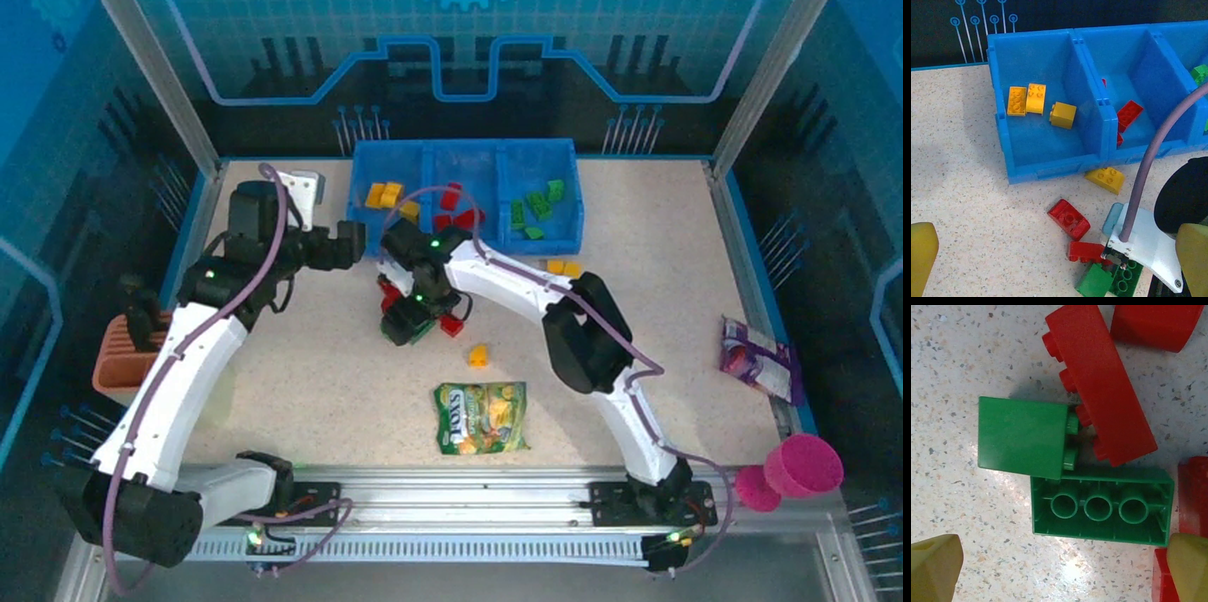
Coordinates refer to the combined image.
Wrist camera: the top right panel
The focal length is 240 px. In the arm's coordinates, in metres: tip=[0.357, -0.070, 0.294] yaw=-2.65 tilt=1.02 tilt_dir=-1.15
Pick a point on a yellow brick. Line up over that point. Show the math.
Yellow brick: at (1106, 178)
Where the gripper would land: (1034, 276)
Error right in the picture ~ 0.110 m
Error up in the picture ~ 0.143 m
Picture right, in the arm's axes = (cos(yaw), sin(yaw)) = (cos(-2.65), sin(-2.65)) = (-0.882, -0.472)
Picture up, in the arm's axes = (-sin(yaw), cos(yaw)) = (0.472, -0.882)
Move = error right * picture right + error up * picture up = 0.110 * (-0.882, -0.472) + 0.143 * (0.472, -0.882) = (-0.030, -0.178) m
Goal = tip + move = (0.357, -0.070) + (-0.030, -0.178) = (0.327, -0.248) m
Distance to move = sqrt((-0.030)**2 + (-0.178)**2) = 0.181 m
Lined up before moving (within 0.02 m)? 0.181 >= 0.02, so no
